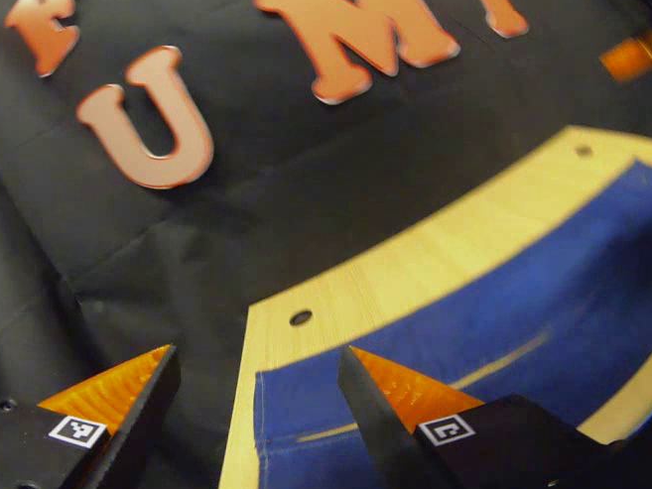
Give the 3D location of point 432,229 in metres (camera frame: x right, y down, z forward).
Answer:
(0.248, -0.034, 0.708)

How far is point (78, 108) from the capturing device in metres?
0.425

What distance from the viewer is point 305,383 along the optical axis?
452mm

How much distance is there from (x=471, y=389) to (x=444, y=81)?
570 millimetres

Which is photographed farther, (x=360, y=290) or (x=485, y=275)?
(x=360, y=290)

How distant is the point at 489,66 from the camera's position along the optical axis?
50.6cm

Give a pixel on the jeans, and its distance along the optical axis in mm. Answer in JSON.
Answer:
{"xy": [515, 318], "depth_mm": 376}

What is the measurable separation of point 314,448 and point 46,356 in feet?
1.945

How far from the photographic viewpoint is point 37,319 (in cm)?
45.8

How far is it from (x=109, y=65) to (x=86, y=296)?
59.2cm

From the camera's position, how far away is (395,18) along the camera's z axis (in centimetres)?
42.8

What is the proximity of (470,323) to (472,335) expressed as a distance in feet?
0.084

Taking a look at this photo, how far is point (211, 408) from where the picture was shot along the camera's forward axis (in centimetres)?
75.7

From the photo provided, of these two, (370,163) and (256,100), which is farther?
(370,163)

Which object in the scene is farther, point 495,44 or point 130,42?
point 495,44

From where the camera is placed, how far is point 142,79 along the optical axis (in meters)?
0.414

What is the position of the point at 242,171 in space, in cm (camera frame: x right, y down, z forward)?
(-14.9, -15.1, 54.6)

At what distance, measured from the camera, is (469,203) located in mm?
700

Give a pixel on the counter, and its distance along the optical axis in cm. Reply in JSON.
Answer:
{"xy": [417, 265], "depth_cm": 62.0}
